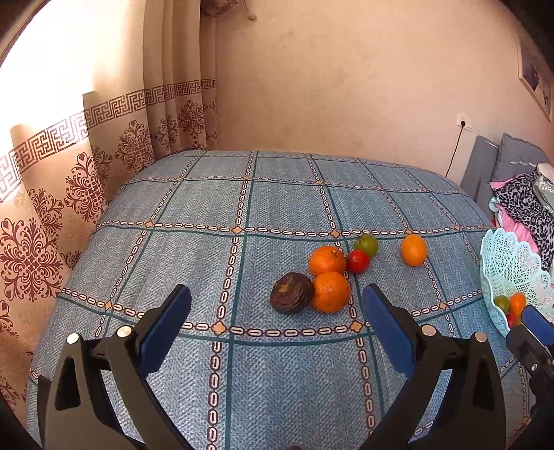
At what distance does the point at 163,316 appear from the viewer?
7.7 cm

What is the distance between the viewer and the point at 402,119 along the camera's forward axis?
36.64 inches

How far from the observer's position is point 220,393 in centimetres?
12.5

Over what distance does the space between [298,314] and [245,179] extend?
24.7cm

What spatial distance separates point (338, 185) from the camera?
37.0cm

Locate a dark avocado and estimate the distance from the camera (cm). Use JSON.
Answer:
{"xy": [292, 293], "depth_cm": 17.7}

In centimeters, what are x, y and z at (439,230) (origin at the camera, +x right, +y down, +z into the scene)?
(28.3, 0.4, 28.4)

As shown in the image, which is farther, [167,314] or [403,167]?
[403,167]

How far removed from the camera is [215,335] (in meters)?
0.162

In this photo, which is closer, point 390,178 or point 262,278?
point 262,278

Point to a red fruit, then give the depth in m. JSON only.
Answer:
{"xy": [357, 261], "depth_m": 0.218}

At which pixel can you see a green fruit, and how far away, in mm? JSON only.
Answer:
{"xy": [366, 244], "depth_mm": 232}

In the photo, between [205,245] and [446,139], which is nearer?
[205,245]

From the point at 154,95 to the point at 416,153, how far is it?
4.451 ft

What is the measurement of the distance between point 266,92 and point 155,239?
96.1 cm

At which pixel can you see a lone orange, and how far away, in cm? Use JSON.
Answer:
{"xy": [413, 250], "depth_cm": 22.3}

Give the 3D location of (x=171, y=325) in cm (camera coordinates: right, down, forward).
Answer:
(-4.7, 4.5, 8.2)

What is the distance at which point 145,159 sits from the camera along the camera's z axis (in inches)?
17.21

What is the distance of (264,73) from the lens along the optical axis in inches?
33.08

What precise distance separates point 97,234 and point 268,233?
0.257 meters

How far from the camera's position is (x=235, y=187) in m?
0.334
